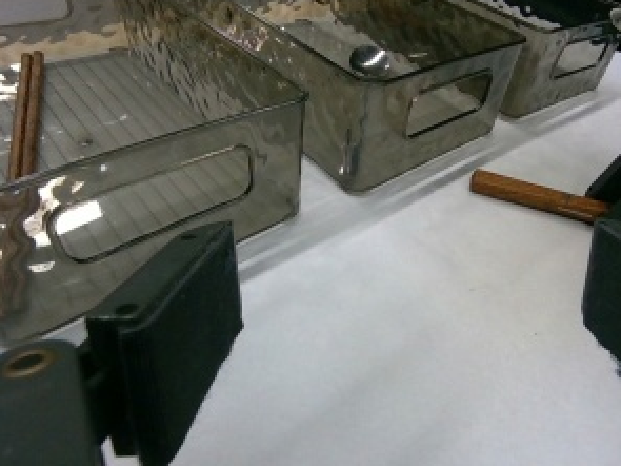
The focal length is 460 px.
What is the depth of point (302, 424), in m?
0.178
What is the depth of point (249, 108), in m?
0.266
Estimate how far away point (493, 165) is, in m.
0.334
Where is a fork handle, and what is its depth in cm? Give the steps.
Pixel: (514, 190)
Endpoints: (473, 179), (603, 214)
Size in pixels = sqrt((603 - 473)^2 + (214 - 179)^2) = 135 px
Physical size ≈ 8.4 cm
Depth = focal length * physical size / size in pixels = 460 * 8.4 / 135 = 28.6 cm
